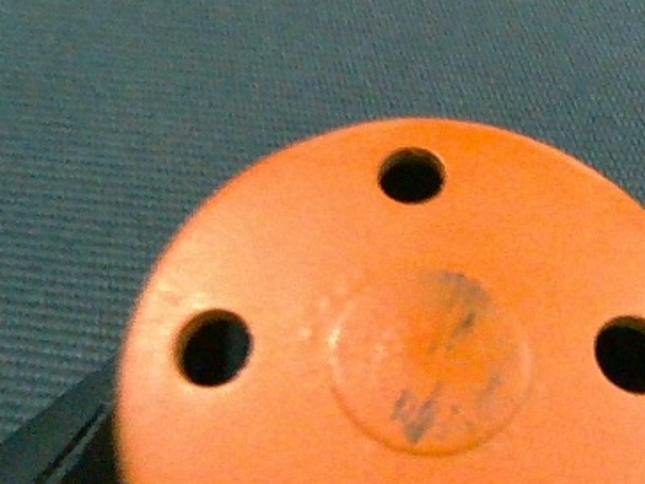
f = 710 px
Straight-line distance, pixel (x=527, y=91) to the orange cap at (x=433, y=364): 11.9 cm.
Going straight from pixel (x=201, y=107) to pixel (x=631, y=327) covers 12.3 cm.
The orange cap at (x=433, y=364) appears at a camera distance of 6.5 cm.
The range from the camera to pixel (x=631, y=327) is 6.7 cm.
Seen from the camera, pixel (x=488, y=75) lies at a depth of 17.0 cm.
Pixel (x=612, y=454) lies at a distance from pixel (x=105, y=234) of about 11.5 cm.
